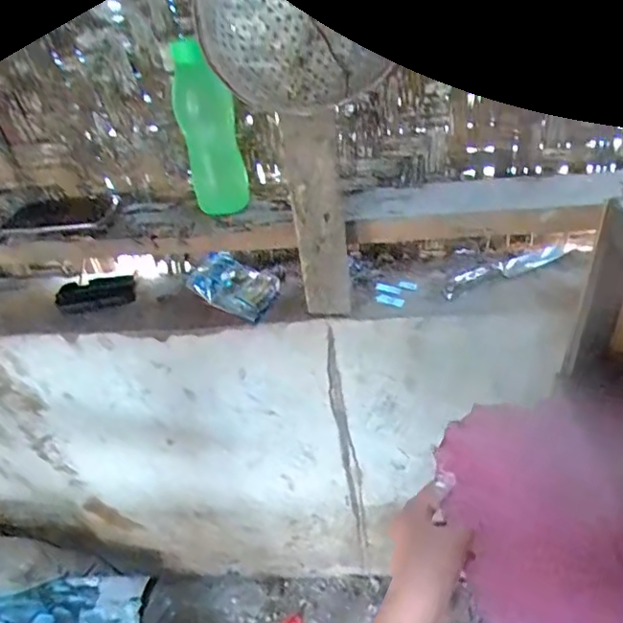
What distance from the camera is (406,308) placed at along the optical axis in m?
0.76

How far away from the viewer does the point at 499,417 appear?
2.146 ft

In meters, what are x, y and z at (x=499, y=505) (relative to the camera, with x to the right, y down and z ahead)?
(0.177, 0.182, 0.540)

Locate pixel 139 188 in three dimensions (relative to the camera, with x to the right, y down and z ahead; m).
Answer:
(-0.230, -0.165, 0.769)

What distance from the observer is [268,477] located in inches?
39.73

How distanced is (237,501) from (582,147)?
2.696 feet

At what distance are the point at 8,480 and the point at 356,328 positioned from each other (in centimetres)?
71.5

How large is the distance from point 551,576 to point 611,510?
4.13 inches

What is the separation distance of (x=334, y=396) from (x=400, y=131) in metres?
0.39

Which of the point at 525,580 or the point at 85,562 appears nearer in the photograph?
the point at 525,580

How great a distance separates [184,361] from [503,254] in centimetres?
48.1

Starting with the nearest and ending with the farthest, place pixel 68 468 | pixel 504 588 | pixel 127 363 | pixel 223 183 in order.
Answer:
pixel 504 588 < pixel 223 183 < pixel 127 363 < pixel 68 468

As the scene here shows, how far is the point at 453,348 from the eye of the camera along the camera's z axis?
0.80 m

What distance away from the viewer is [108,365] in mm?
818

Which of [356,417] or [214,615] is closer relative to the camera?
[356,417]

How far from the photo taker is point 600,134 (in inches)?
29.10

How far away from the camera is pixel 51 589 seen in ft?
3.75

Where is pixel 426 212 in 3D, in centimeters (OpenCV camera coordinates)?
(14.4, -12.4, 71.7)

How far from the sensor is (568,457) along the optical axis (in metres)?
0.61

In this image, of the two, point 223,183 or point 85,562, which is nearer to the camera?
point 223,183

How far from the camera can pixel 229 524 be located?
3.726ft

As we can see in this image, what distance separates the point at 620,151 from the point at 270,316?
50.5cm

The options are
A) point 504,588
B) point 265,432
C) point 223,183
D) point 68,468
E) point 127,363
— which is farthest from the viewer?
point 68,468
